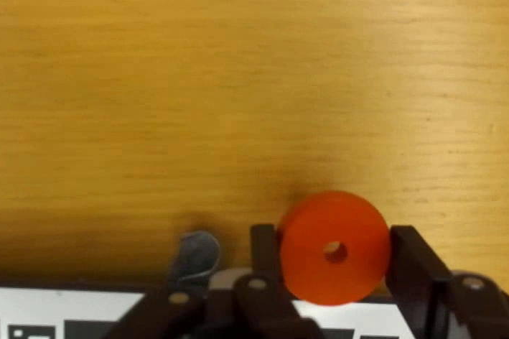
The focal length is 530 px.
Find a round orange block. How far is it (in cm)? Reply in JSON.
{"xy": [334, 230], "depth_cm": 16.1}
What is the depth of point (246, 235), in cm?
19.4
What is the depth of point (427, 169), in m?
0.196
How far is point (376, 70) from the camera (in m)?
0.183
